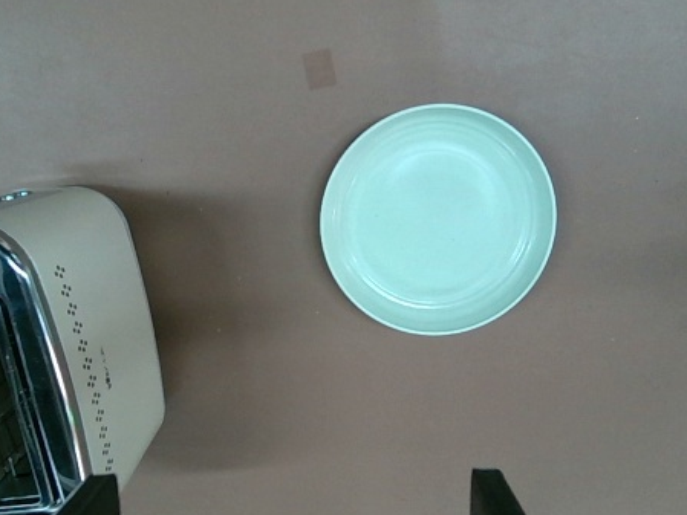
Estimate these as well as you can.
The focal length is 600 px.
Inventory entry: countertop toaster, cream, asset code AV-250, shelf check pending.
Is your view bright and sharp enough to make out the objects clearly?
Yes, the lighting is adequate and the objects are reasonably clear, with a soft shadow on the surface.
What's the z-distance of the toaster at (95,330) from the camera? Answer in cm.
41.7 cm
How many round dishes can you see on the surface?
Just one
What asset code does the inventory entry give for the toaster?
AV-250
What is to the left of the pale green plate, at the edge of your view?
A cream-colored toaster is to the left of the plate.
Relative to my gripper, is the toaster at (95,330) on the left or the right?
left
